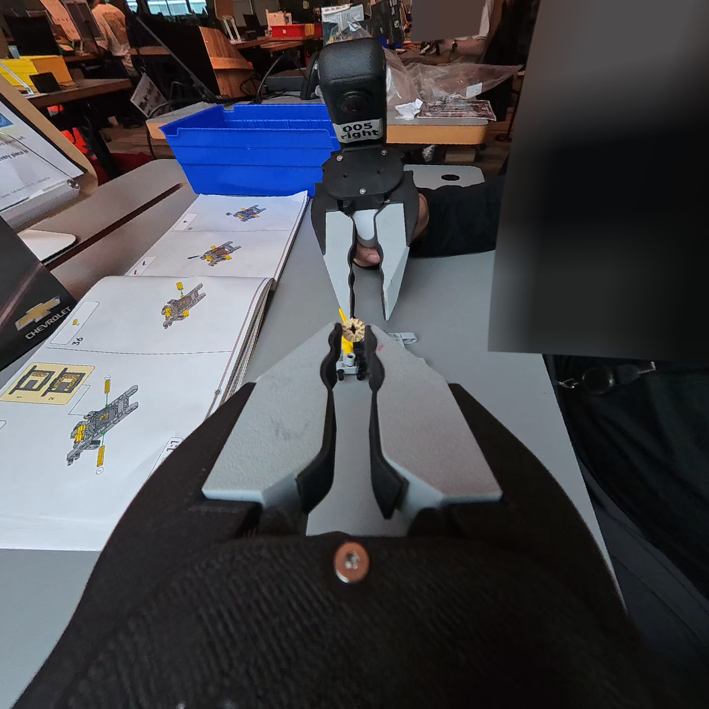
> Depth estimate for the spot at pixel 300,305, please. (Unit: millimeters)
~324mm
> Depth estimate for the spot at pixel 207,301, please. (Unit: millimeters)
~313mm
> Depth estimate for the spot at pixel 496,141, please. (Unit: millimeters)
~3028mm
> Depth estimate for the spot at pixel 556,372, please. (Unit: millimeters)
~342mm
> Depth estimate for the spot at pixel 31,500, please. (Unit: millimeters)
~192mm
